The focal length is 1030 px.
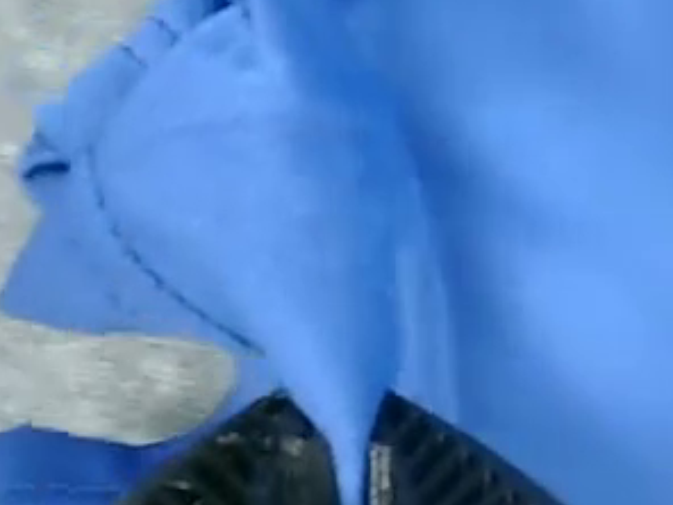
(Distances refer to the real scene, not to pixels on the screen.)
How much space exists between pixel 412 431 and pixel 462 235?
1.80 inches

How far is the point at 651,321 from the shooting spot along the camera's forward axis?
0.163 meters

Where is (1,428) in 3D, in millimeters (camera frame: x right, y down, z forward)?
(-65, 34, 207)

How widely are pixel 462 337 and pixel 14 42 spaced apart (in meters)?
0.086

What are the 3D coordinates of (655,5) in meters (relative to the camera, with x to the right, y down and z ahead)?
(0.045, -0.035, 0.144)

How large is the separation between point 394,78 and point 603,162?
34 millimetres

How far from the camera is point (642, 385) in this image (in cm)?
16.7

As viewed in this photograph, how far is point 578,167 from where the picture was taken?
6.05 inches

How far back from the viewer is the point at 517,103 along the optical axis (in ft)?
0.496

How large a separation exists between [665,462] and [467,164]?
0.208 ft

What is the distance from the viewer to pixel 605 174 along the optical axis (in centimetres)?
15.4

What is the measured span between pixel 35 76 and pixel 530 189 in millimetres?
82

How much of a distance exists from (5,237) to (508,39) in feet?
0.312

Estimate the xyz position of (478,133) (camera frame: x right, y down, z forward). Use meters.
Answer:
(0.021, -0.018, 0.153)

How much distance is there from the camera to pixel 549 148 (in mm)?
153

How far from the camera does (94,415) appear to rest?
0.202 meters

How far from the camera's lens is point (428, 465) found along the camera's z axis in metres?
0.115

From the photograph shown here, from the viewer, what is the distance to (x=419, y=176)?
157 mm
